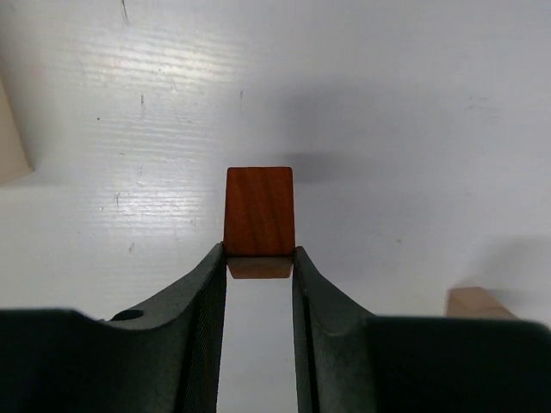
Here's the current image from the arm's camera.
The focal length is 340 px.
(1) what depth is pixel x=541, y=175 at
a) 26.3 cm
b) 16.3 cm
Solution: a) 26.3 cm
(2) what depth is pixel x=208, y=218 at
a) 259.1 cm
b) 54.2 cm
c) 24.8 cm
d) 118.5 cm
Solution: c) 24.8 cm
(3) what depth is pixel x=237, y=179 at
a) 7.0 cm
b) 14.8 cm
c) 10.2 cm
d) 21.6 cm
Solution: b) 14.8 cm
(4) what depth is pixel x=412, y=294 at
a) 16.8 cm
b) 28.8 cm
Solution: b) 28.8 cm
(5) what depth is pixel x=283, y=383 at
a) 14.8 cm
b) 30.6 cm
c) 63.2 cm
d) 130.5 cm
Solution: b) 30.6 cm
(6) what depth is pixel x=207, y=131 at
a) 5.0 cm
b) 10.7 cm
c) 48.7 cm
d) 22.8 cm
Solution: d) 22.8 cm
